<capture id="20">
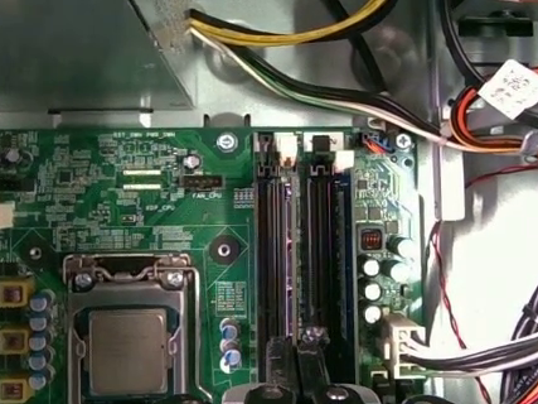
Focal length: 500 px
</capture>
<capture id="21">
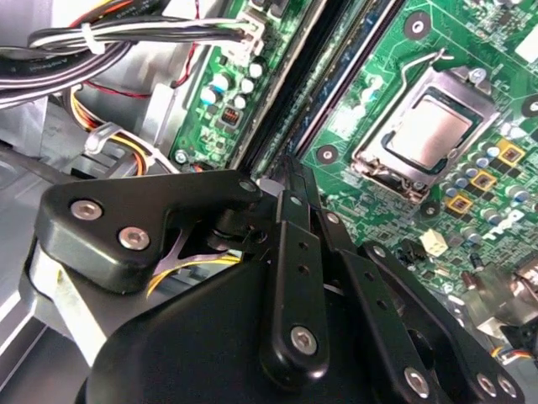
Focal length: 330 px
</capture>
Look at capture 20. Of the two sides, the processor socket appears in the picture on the left.
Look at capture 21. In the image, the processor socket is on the right.
